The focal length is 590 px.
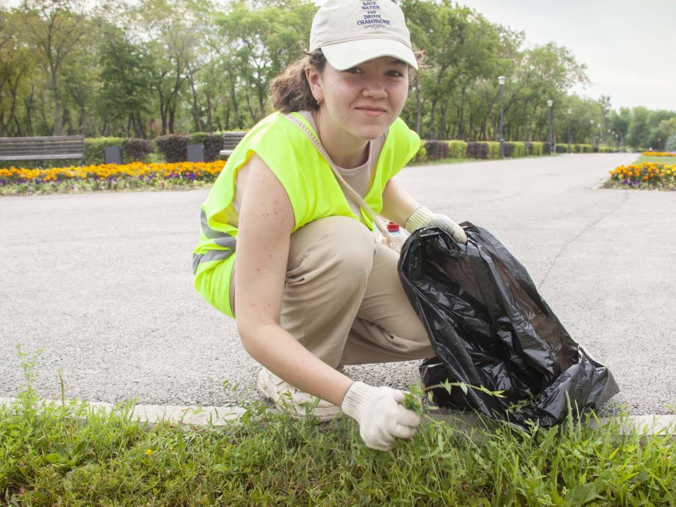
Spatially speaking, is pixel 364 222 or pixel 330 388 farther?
pixel 364 222

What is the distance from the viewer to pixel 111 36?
34.6 meters

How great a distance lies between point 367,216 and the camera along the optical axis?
7.14ft

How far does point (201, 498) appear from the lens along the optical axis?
1573 millimetres

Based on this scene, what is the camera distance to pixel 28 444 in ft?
5.94

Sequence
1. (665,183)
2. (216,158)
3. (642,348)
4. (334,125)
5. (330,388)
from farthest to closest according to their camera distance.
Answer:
1. (216,158)
2. (665,183)
3. (642,348)
4. (334,125)
5. (330,388)

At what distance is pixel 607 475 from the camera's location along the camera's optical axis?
1555 mm

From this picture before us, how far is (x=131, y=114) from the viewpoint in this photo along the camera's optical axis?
121 ft

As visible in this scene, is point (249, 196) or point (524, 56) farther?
point (524, 56)

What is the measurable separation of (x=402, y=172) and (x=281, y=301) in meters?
14.0

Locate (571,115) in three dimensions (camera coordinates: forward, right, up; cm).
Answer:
(7406, 2998, 1772)

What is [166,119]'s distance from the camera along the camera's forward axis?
4563cm

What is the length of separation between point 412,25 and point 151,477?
28.2 meters

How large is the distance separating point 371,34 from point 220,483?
4.40ft

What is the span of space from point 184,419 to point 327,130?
110 centimetres

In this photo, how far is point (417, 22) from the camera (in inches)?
1147

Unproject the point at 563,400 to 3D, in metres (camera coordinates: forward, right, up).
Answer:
(1.79, 0.70, -0.46)

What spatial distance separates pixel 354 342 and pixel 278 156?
833 mm

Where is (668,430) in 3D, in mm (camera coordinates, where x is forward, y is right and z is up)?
(1818, 1050, -561)

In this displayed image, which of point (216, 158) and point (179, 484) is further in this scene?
point (216, 158)

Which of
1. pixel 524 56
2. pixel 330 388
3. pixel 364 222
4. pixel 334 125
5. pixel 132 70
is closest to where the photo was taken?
pixel 330 388

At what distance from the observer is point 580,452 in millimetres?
1650

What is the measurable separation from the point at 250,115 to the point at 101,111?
11838 mm
